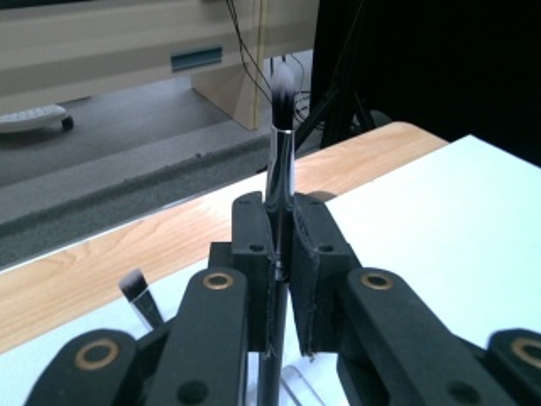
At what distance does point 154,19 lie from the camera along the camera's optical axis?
117.1cm

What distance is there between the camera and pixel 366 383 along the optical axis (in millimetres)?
70

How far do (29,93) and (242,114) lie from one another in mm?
907

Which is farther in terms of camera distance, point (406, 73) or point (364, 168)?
point (406, 73)

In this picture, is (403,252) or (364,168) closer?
(403,252)

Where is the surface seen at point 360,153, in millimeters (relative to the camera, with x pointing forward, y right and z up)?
(502, 119, 67)

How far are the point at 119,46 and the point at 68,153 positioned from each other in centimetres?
56.7

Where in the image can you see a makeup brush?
[281, 159]

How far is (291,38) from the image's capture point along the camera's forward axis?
1.589 metres

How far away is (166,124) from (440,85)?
3.768 feet

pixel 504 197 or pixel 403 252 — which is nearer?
pixel 403 252

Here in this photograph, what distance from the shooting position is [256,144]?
1632 mm

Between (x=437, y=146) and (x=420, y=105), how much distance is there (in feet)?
3.193

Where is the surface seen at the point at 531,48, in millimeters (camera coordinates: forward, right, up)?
(1062, 710, 423)

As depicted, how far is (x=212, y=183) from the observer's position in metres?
1.401

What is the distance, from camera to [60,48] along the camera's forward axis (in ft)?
3.419

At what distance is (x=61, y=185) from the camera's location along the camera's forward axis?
1.307m

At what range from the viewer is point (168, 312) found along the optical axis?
270 mm
